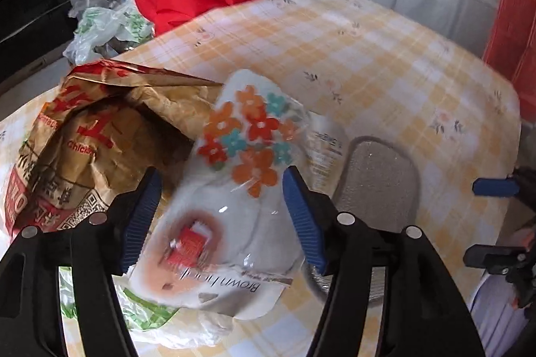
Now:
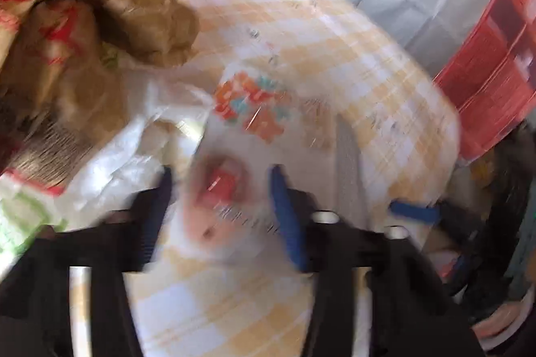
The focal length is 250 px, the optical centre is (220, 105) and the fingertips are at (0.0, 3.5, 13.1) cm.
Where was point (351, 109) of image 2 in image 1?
[414, 123]
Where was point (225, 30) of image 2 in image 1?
[287, 81]
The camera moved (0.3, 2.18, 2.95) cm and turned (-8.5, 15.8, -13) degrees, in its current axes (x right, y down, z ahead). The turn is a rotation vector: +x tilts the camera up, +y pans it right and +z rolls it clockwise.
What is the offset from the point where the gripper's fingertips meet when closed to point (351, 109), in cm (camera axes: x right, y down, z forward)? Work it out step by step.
Match in image 1: (414, 123)
Lens distortion: too large to triangulate
Estimated depth ~ 26.8 cm
Right of the camera ~ 15.6 cm
Down from the camera ~ 0.4 cm
From the fingertips = (right, down, depth) - fingertips = (15.6, 0.4, 26.8) - (0.0, 3.5, 13.1) = (15.6, -3.1, 13.7) cm
Would the fingertips close on that exact spot? no
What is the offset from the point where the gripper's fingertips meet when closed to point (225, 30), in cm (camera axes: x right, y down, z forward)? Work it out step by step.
Match in image 1: (287, 81)
Lens distortion: too large to triangulate
Estimated depth ~ 29.4 cm
Right of the camera ~ 0.7 cm
Down from the camera ~ -9.2 cm
From the fingertips = (right, down, depth) - fingertips = (0.7, -9.2, 29.4) - (0.0, 3.5, 13.1) = (0.7, -12.7, 16.3) cm
Would the fingertips close on that exact spot? no
